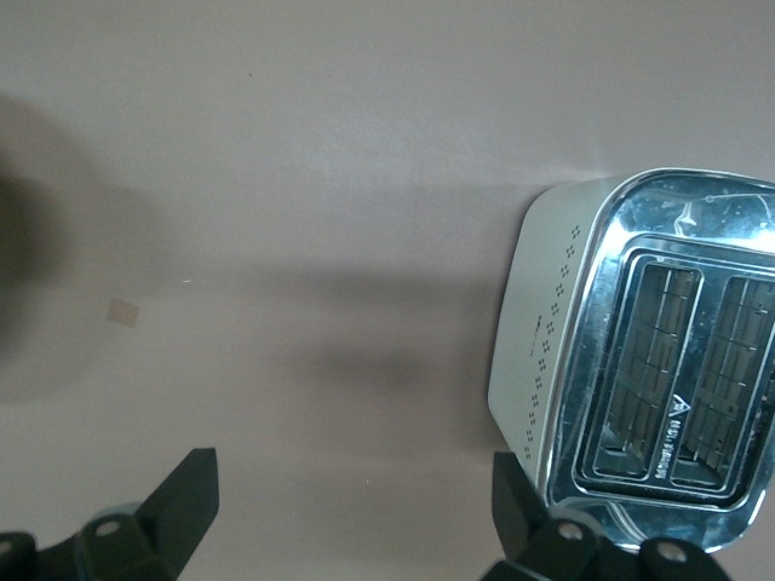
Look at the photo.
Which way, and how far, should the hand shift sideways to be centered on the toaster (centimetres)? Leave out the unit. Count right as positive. +17.8
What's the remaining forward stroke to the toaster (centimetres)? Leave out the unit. 15.2
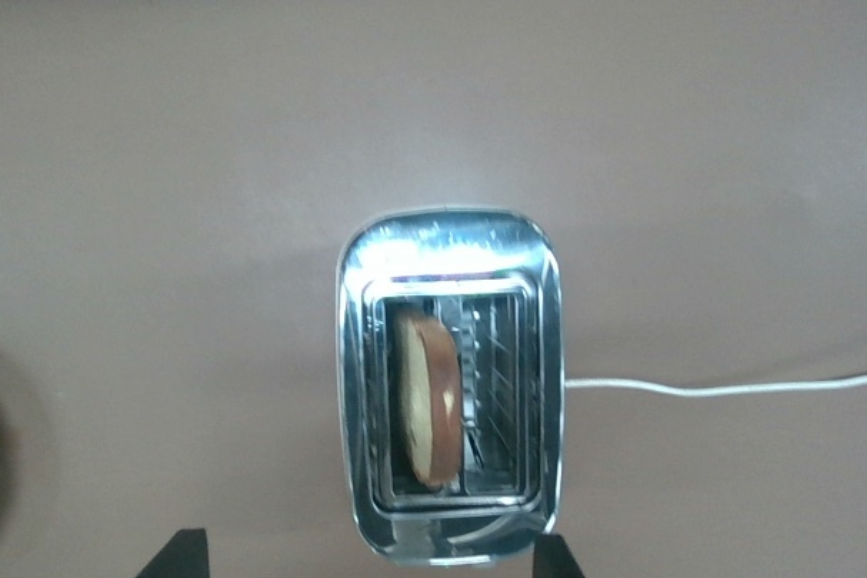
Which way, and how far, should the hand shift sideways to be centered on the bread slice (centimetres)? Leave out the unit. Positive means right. +2.2
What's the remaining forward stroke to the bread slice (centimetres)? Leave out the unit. 16.5
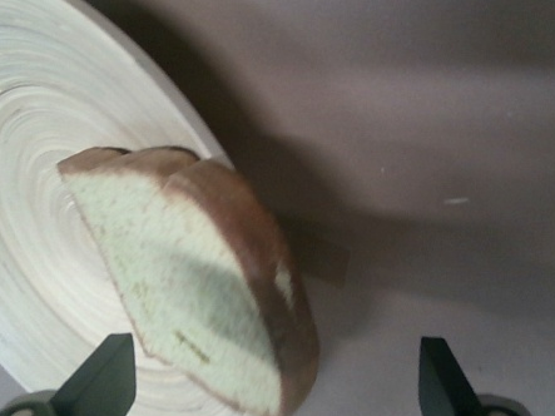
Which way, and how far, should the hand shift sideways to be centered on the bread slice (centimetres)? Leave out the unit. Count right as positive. -3.0
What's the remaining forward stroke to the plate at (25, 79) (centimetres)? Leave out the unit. 8.6
